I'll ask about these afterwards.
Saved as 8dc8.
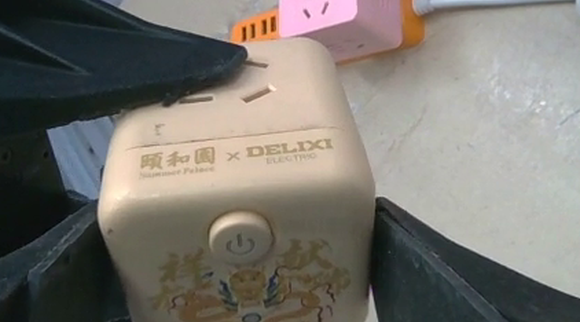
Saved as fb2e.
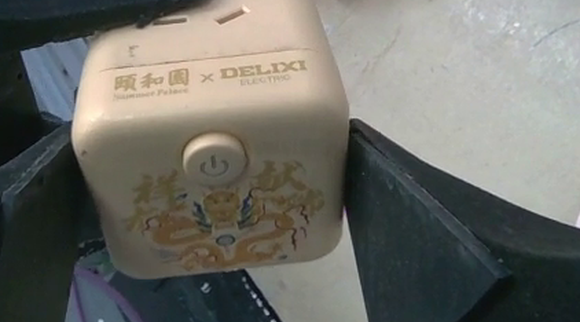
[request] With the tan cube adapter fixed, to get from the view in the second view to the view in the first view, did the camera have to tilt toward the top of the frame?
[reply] yes
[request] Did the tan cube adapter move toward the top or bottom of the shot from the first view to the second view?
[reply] top
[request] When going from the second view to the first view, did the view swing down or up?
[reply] up
